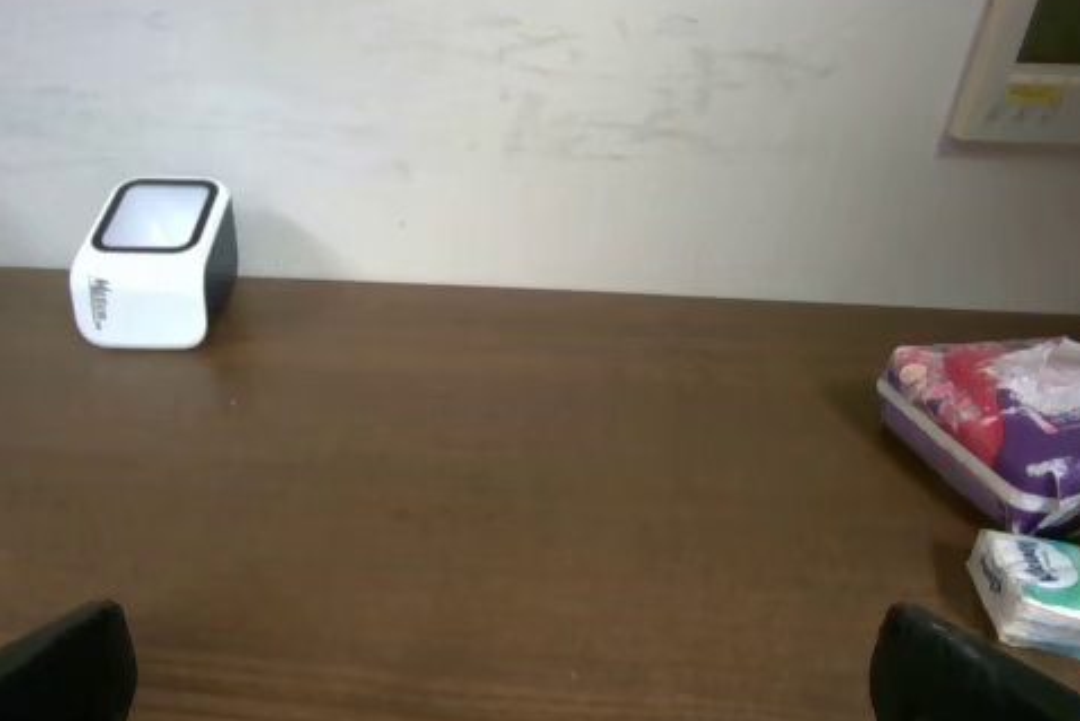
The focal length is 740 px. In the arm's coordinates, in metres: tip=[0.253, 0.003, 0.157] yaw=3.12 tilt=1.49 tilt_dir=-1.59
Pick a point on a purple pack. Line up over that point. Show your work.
Purple pack: at (1042, 423)
Spot straight below the gripper: below the image
Offset right in the image ≈ 0.269 m
Offset up in the image ≈ 0.233 m
Image right, in the arm's axes = (cos(yaw), sin(yaw)) = (cos(3.12), sin(3.12)) = (-1.000, 0.022)
Image up, in the arm's axes = (-sin(yaw), cos(yaw)) = (-0.022, -1.000)
Move = offset right × image right + offset up × image up = 0.269 × (-1.000, 0.022) + 0.233 × (-0.022, -1.000) = (-0.274, -0.227) m
Goal = tip + move = (0.253, 0.003) + (-0.274, -0.227) = (-0.021, -0.224) m
Length of the move = √((-0.274)² + (-0.227)²) = 0.356 m
Already lined up (within 0.02 m)? 0.356 ≥ 0.02, so no
